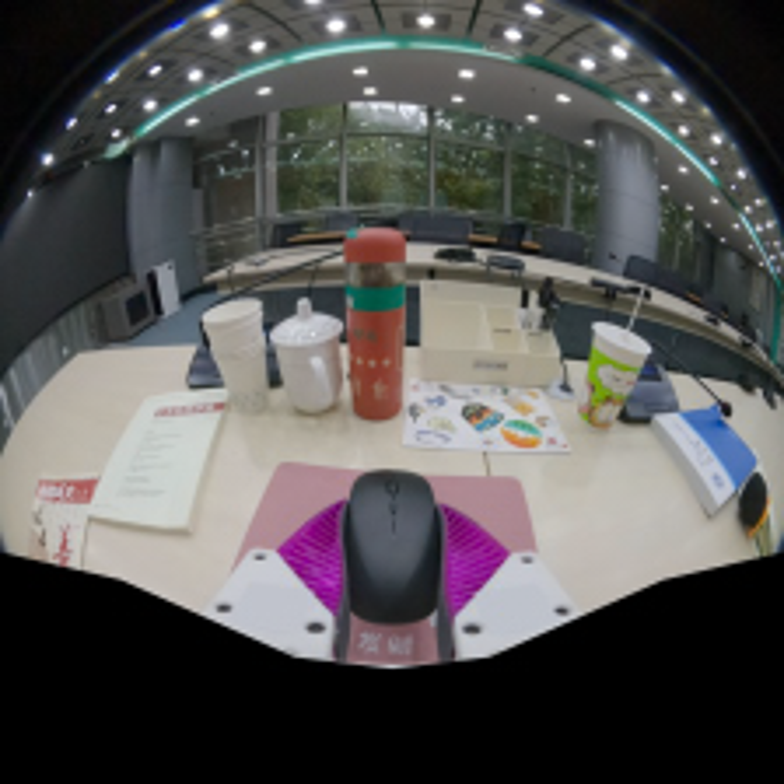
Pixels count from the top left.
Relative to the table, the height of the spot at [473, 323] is 7.5 cm.
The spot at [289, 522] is 0.0 cm above the table.
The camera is 24.3 cm above the table.
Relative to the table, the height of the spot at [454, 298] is 9.9 cm.
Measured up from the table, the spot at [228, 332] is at 12.3 cm.
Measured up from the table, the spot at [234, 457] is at 0.0 cm.
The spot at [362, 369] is 7.3 cm above the table.
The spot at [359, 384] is 5.1 cm above the table.
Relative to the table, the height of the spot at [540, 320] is 9.4 cm.
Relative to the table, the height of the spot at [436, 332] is 6.2 cm.
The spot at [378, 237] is 21.7 cm above the table.
